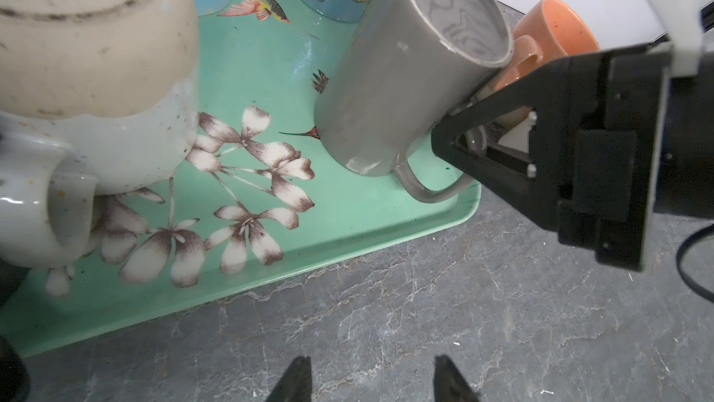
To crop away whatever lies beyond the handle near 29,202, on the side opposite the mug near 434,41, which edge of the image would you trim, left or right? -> Left.
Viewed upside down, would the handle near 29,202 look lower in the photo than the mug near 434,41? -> No.
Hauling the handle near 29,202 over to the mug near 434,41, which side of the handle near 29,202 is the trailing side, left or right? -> Left.
